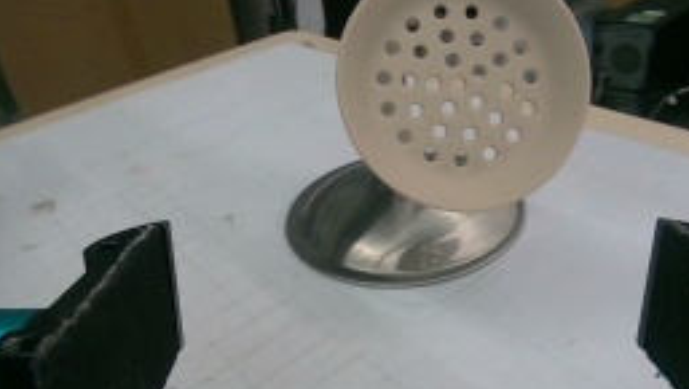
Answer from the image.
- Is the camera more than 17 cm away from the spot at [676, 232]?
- No.
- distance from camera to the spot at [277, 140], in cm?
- About 48.2 cm.
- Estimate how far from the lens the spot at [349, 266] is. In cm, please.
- About 31.9 cm.
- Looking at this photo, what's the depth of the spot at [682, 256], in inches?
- About 3.5 in.
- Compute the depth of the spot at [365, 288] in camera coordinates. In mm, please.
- About 308 mm.
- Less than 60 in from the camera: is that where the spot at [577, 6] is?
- No.
